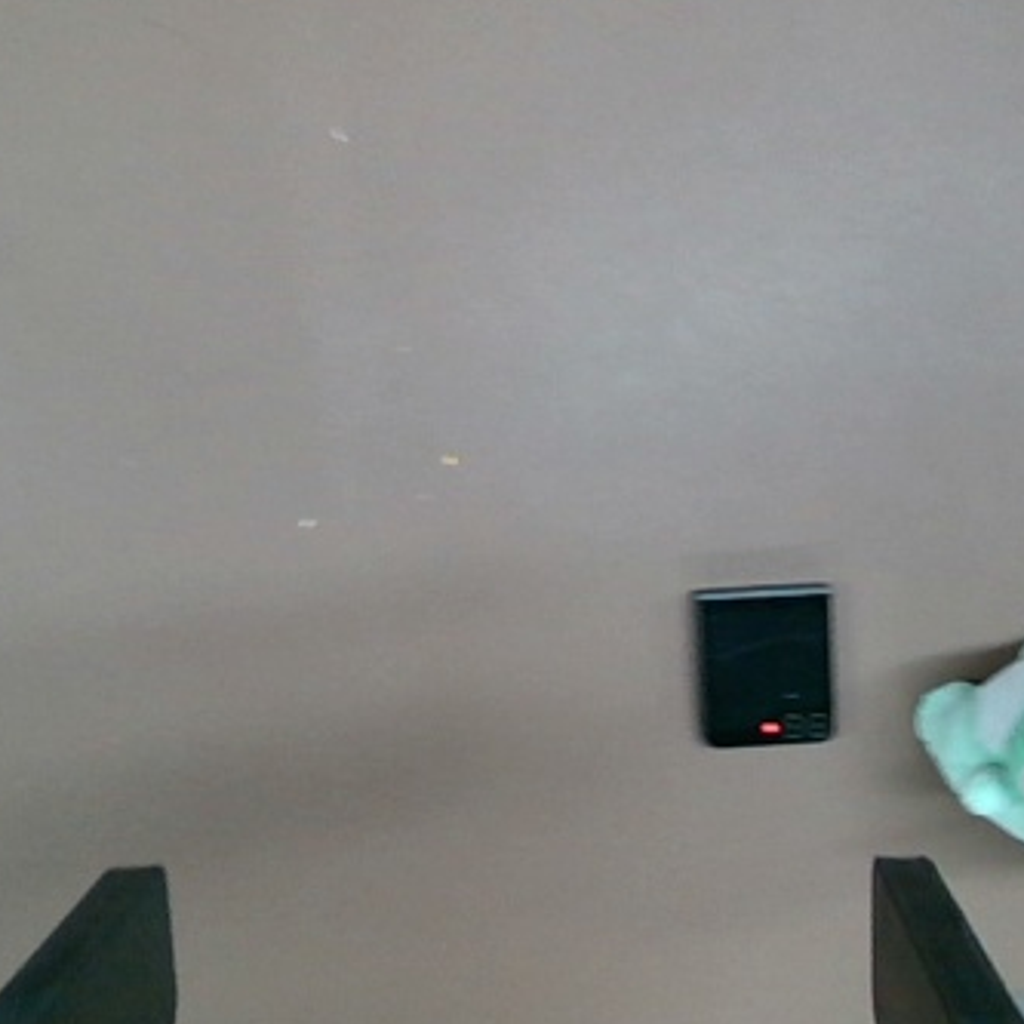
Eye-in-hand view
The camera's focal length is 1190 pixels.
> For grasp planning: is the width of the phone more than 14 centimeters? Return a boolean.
False
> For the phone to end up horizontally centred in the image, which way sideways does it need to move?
Left.
